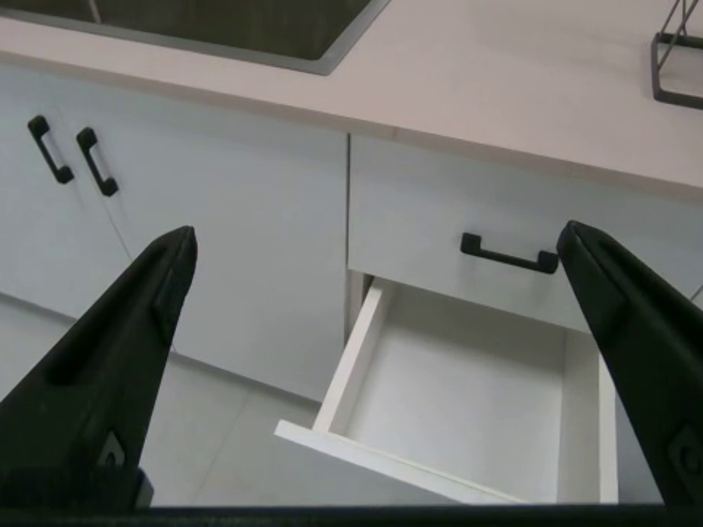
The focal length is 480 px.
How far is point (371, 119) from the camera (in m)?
0.450
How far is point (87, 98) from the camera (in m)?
0.567
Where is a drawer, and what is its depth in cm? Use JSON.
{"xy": [467, 410], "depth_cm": 69.3}
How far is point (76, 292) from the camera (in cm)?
94.3
